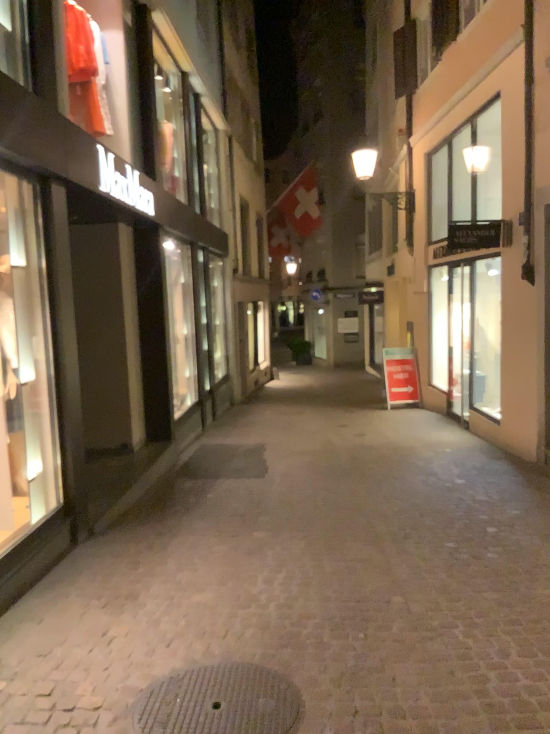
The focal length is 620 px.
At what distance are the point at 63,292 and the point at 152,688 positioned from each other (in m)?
2.74

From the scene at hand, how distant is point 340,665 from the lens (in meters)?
2.86

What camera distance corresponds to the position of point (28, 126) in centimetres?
375

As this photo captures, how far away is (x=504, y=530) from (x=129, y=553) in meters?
2.71

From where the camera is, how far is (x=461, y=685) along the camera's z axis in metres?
2.69

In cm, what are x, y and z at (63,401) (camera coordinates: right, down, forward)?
(-152, 31, 445)

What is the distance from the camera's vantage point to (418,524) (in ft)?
15.6

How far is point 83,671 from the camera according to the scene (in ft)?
9.28

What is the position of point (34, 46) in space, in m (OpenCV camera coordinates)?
(-1.61, -2.11, 4.15)

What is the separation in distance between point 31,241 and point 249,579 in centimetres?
261

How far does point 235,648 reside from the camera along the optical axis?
3.02 m

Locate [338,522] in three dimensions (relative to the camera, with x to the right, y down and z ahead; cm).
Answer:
(51, 129, 489)

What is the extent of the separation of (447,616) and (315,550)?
1.18 m

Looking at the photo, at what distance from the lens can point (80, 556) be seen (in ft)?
13.7

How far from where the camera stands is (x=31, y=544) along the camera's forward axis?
3.82 m

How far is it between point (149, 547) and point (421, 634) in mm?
2056

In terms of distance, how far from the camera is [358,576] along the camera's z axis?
3846 millimetres
